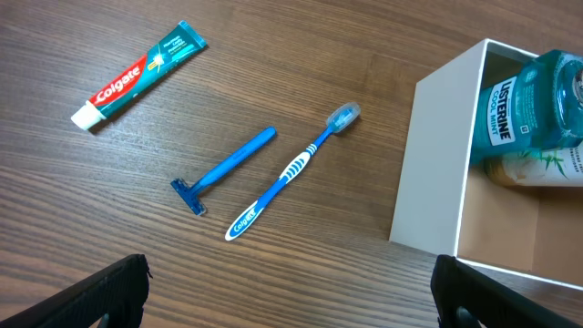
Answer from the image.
Is the x-value of the teal mouthwash bottle at (529, 115) larger than that of the teal toothpaste tube in the image?
Answer: yes
Taking error as where the robot ended minus where it should be, in image x increasing rightward: if it should be at the teal toothpaste tube but ended at the teal mouthwash bottle at (529, 115), is the error positive or negative?
Answer: positive
Sweeping upward from the bottom border of the picture, would the teal mouthwash bottle at (529, 115) be reached after the teal toothpaste tube?
Answer: no
